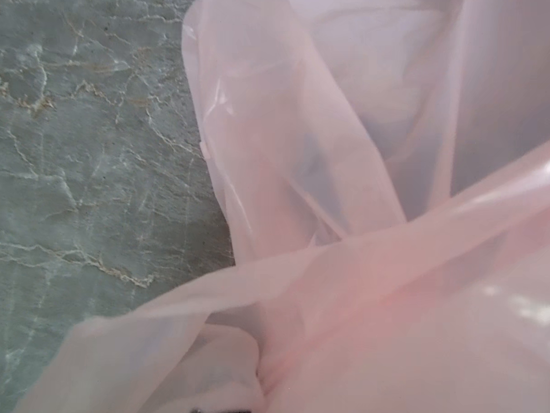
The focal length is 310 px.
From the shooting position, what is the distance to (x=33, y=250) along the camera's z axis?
113 millimetres

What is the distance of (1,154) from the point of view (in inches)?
4.56

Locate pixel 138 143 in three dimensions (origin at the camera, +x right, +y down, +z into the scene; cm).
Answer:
(-5.9, -2.5, 12.9)

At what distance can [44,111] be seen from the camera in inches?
4.82

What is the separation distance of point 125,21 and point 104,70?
24mm

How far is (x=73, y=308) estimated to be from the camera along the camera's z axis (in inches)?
4.45

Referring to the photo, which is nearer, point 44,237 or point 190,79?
point 44,237

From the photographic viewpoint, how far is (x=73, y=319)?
0.368ft

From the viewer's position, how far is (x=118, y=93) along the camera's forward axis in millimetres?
131

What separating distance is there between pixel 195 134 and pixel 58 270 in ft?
0.248

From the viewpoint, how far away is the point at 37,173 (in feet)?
0.387

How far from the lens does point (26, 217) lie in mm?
114

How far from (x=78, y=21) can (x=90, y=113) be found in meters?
0.040

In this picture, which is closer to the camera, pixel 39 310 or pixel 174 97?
pixel 39 310

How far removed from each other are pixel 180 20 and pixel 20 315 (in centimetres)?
13.4

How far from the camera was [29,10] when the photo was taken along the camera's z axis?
0.418 ft

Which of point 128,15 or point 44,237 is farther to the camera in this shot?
point 128,15

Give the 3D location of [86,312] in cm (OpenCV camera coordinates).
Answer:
(-7.3, 3.9, 11.4)

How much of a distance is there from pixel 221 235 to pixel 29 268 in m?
0.074

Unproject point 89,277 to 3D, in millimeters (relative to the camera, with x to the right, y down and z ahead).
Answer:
(-73, 26, 116)

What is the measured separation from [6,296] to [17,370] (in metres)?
0.026
